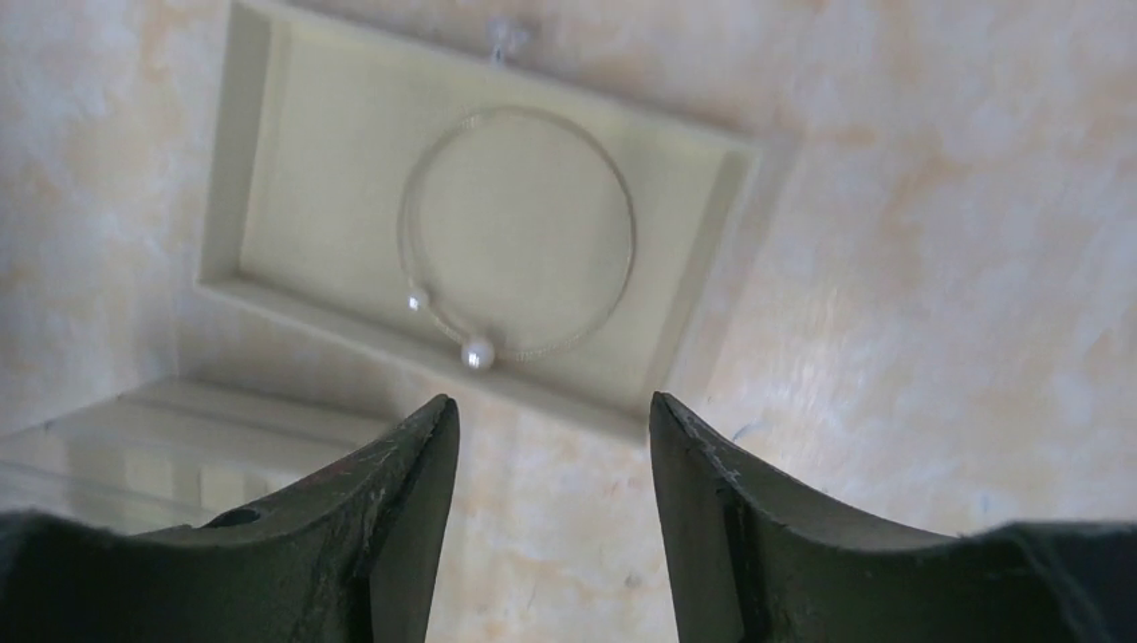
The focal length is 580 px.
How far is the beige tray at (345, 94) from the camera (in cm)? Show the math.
Real size ≈ 24.4 cm
Edge pixels: (216, 146), (701, 292)
Size in pixels = √((701 − 216)² + (292 − 146)²) = 506 px
Depth = focal length × real size ÷ size in pixels = 580 × 24.4 ÷ 506 = 28.0 cm
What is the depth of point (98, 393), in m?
0.332
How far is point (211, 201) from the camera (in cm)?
28.8
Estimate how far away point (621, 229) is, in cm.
25.6
